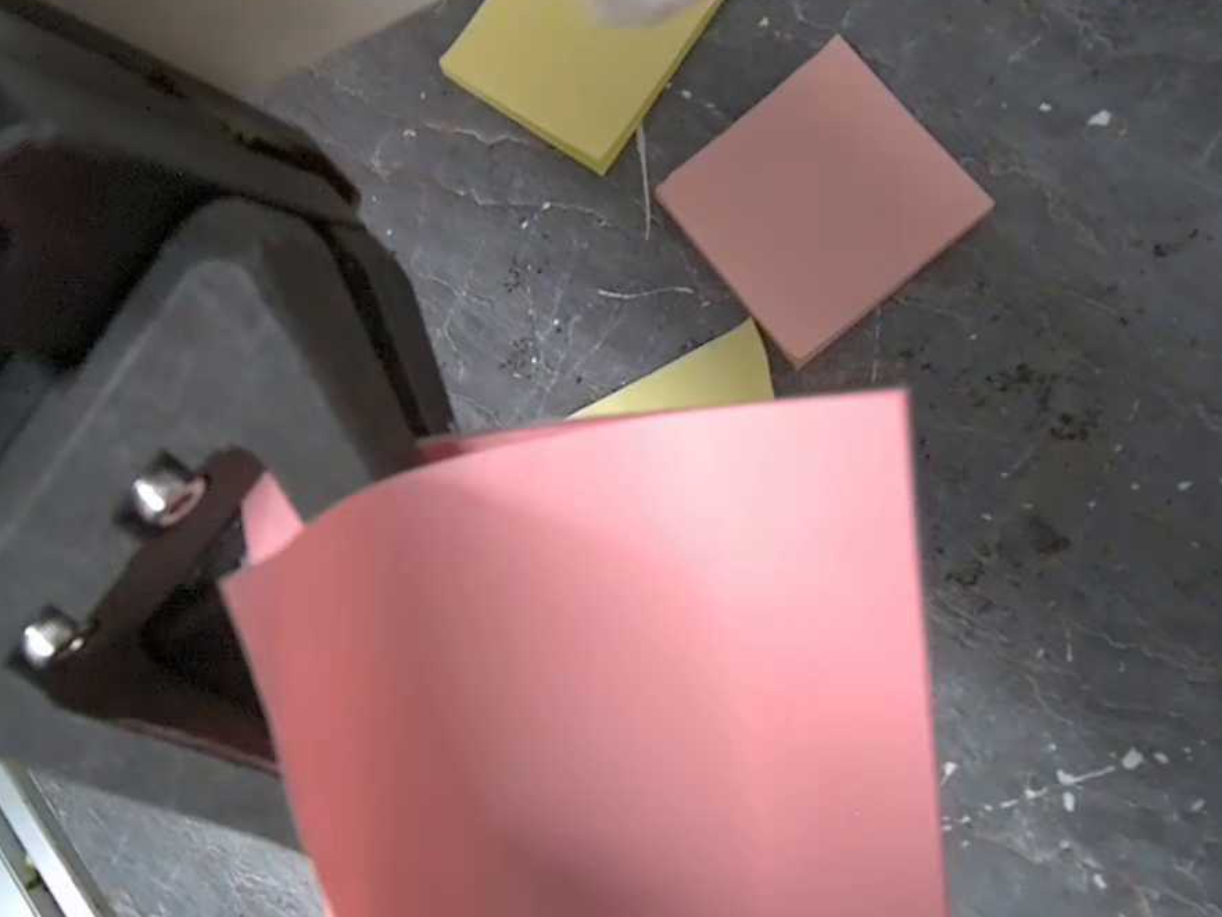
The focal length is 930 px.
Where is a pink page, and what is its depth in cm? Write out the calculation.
Pixel: (591, 651)
Endpoints: (313, 862), (929, 708)
Size in the image = √((929 − 313)² + (862 − 708)²) = 635 px
Actual size ≈ 6.7 cm
Depth = focal length × actual size ÷ size in the image = 930 × 6.7 ÷ 635 = 9.8 cm
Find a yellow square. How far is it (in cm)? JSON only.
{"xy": [563, 74], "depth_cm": 33.1}
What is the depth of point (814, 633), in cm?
9.2
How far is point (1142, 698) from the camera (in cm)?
26.7
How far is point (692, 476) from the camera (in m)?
0.090
